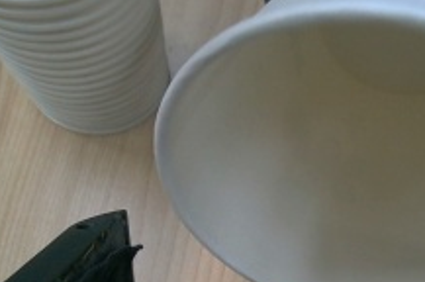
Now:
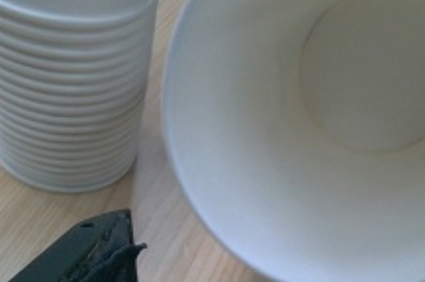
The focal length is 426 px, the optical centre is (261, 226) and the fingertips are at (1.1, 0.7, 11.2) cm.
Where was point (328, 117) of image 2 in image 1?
[355, 62]
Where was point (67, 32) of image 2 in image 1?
[66, 4]
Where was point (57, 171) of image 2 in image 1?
[100, 118]
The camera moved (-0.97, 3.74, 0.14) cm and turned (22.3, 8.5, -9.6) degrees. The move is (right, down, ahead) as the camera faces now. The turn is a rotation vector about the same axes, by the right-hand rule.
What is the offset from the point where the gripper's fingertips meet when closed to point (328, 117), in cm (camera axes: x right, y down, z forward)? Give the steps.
Same point in image 1: (355, 62)
Lens distortion: small
With the camera's turn undone = (355, 62) rotated by (-22.3, -8.5, 9.6) degrees = (297, 248)
Shift in y = 248 - 117 = 131 px
Pixels from centre = 248 - 226 = 22 px
Depth = (focal length * move down - pixels from centre * move ahead) / shift = (426 * 3.74 - 22 * 0.14) / 131 = (1593.24 - 3.08) / 131 = 1590.16 / 131 = 12.1 cm
Right of the camera = (x - centre x) * depth / focal length = (328 - 261) * 12.1 / 426 = 1.9 cm
Down from the camera = (y - centre y) * depth / focal length = (117 - 226) * 12.1 / 426 = -3.1 cm
Offset = (right, down, depth) - fingertips = (1.9, -3.1, 12.1) - (1.1, 0.7, 11.2) = (0.8, -3.8, 0.9) cm
Between the fingers? no
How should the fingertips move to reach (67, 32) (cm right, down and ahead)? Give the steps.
Same point in image 1: (66, 4)
Lens distortion: small
With the camera's turn undone = (66, 4) rotated by (-22.3, -8.5, 9.6) degrees = (40, 147)
Shift in y = 147 - 32 = 115 px
Pixels from centre = 147 - 226 = -79 px
Depth = (focal length * move down - pixels from centre * move ahead) / shift = (426 * 3.74 - (-79) * 0.14) / 115 = (1593.24 - (-11.06)) / 115 = 1604.3 / 115 = 14.0 cm
Right of the camera = (x - centre x) * depth / focal length = (67 - 261) * 14.0 / 426 = -6.4 cm
Down from the camera = (y - centre y) * depth / focal length = (32 - 226) * 14.0 / 426 = -6.4 cm
Offset = (right, down, depth) - fingertips = (-6.4, -6.4, 14.0) - (1.1, 0.7, 11.2) = (-7.5, -7.1, 2.8) cm
Between the fingers? no
